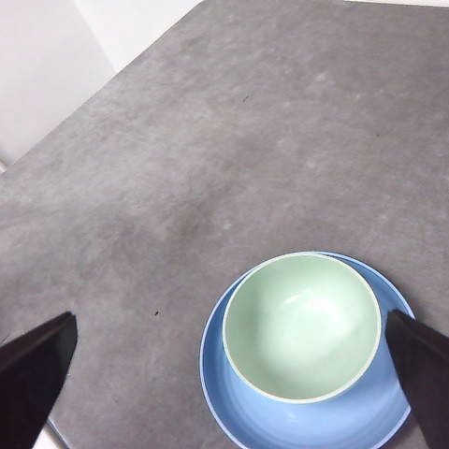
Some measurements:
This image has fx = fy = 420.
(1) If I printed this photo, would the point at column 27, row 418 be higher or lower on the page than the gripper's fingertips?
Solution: lower
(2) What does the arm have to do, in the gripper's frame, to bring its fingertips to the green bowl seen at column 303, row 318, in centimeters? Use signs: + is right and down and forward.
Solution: 7, 16, 25
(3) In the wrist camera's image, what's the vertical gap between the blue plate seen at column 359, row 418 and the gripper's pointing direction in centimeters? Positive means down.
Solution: 20
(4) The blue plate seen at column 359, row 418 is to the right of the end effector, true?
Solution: yes
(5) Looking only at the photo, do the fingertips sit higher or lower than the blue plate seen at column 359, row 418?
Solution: higher
